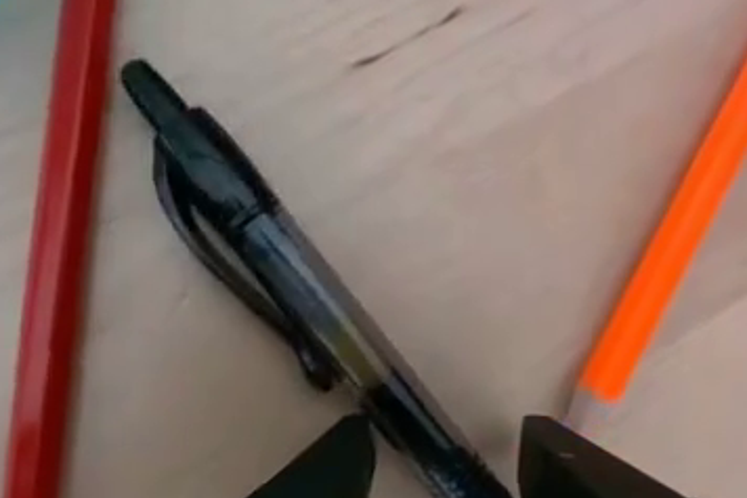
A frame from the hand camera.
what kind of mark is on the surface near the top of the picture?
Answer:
a thin dark streak
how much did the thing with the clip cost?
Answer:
can't tell its price from a photo.
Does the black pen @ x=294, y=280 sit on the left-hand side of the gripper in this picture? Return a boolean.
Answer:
true
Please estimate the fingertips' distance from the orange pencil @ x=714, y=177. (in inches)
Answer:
2.3 inches
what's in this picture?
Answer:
a black click pen lies between a red pencil-like stick and an orange one on a pale wooden surface, with dark gripper tips at the bottom edge.
